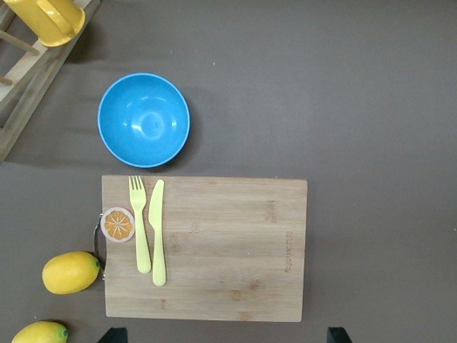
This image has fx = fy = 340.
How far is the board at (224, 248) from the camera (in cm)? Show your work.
Physical size ≈ 32.4 cm
Opposite edges: (106, 245), (304, 251)
Apparent size = sqrt((304 - 106)^2 + (251 - 245)^2) = 198 px
Depth = focal length * physical size / apparent size = 340 * 32.4 / 198 = 55.6 cm
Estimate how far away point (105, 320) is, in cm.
57.8
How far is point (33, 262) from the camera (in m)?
0.567
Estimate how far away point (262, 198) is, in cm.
54.0
